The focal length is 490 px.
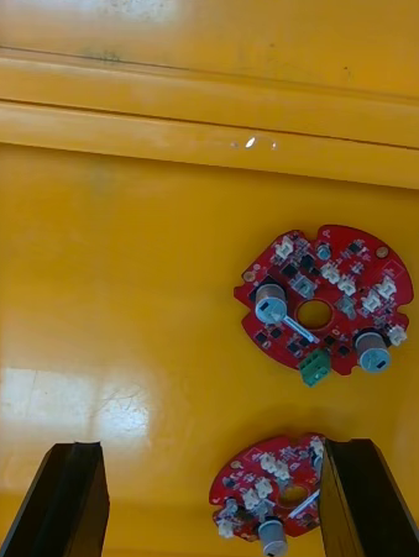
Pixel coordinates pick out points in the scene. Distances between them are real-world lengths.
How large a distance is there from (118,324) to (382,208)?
0.518 feet

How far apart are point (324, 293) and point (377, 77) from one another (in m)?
0.11

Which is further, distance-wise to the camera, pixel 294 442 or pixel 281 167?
pixel 294 442

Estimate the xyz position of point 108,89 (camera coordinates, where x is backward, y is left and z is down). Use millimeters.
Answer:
(-171, 37, -69)

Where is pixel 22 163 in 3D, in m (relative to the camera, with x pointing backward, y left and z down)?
(-0.243, 0.095, -0.058)

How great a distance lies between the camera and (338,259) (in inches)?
9.86

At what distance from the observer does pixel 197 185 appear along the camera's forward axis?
247 mm

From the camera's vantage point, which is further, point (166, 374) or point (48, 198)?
point (166, 374)

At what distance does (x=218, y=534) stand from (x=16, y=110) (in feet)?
0.96

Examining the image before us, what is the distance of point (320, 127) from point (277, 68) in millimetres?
69

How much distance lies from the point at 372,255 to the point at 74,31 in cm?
18.4

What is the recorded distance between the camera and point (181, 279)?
267 millimetres

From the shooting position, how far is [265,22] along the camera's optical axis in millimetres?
219

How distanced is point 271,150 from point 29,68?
0.09 metres

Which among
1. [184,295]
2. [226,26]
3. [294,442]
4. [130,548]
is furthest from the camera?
[130,548]

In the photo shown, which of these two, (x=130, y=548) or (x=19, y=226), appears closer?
(x=19, y=226)

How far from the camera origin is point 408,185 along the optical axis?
7.28 inches

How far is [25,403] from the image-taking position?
0.30 meters

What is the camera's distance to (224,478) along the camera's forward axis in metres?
0.30

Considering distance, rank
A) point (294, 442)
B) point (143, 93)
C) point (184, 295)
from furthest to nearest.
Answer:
point (294, 442) → point (184, 295) → point (143, 93)

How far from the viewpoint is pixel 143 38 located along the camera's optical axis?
22.2 cm

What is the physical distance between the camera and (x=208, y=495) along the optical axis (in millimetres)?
310

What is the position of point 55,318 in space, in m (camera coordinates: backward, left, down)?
(-0.276, 0.086, 0.021)
